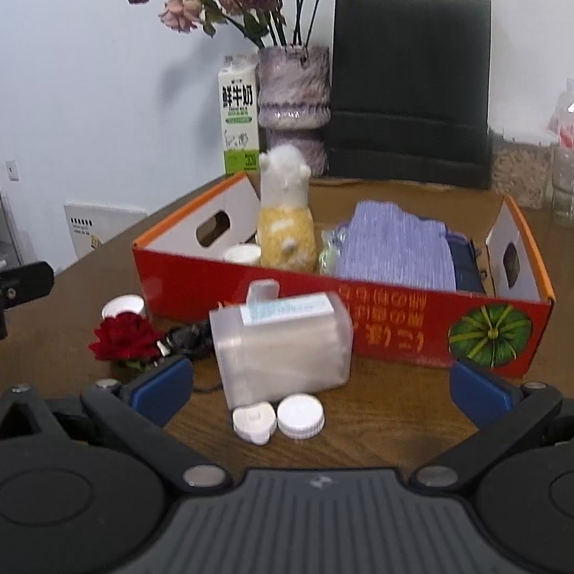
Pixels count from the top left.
<question>Which horizontal direction does the small white round cap seen at column 299, row 411 take toward the purple woven pouch seen at column 397, row 248 in this image, right or left?
A: right B: left</question>
<answer>A: right</answer>
<question>Left or right: in which direction does the cardboard box seen at column 406, row 324 need to move to be horizontally centred, with the camera kept still?
A: right B: left</question>
<answer>B: left</answer>
<question>Is the small white round cap seen at column 299, row 411 wider than 71 millimetres across?
A: Yes B: No</question>
<answer>B: No</answer>
<question>To get the cardboard box seen at column 406, row 324 to the small white round cap seen at column 299, row 411, which way does it have to go in the frame: down or up?
A: down B: up</question>
<answer>A: down</answer>
<question>Given the small white round cap seen at column 299, row 411, is the purple woven pouch seen at column 397, row 248 down or up from it in the picture?
A: up B: down</question>
<answer>A: up</answer>
